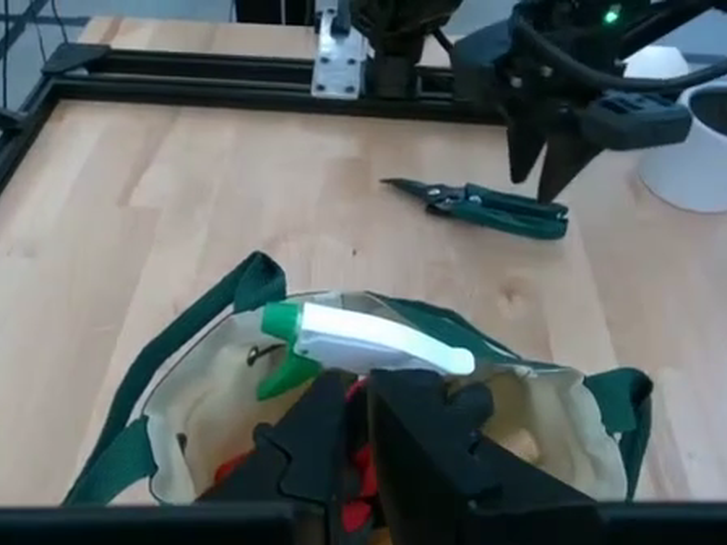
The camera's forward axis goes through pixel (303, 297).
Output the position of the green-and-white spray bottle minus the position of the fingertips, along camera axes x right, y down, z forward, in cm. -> [1.8, 0.0, 10.7]
